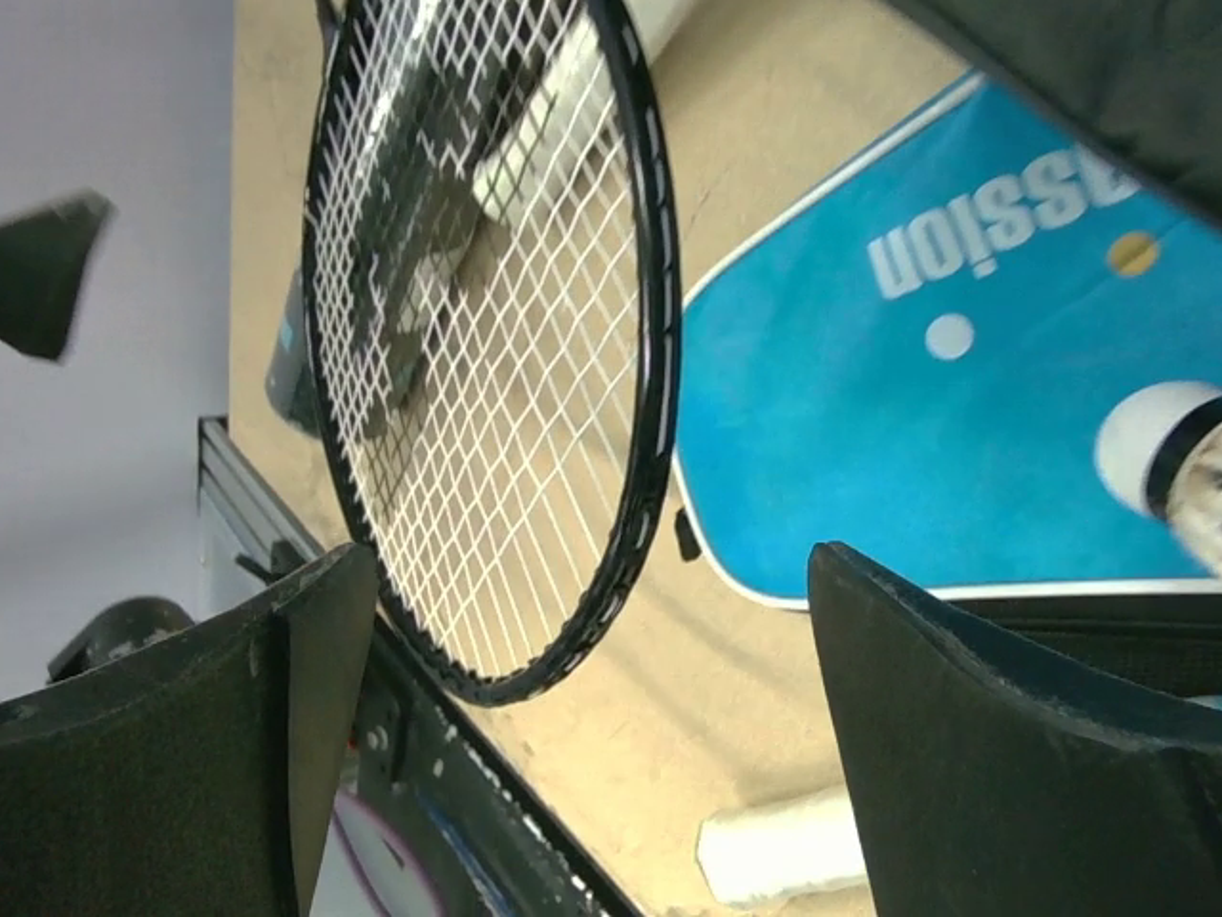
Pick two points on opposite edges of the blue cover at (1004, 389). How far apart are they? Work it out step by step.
Real span ≈ 12.3 cm
Endpoints: (824, 181), (1176, 587)
Span in pixels = √((1176 − 824)² + (587 − 181)²) = 537 px
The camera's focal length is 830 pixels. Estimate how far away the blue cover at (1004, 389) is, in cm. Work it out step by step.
Depth = focal length × real span ÷ span in pixels = 830 × 12.3 ÷ 537 = 19.0 cm
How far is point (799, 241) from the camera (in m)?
0.218
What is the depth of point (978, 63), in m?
0.144
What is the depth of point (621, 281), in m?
0.298
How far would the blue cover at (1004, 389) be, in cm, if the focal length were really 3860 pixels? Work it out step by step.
Depth = focal length × real span ÷ span in pixels = 3860 × 12.3 ÷ 537 = 88.4 cm
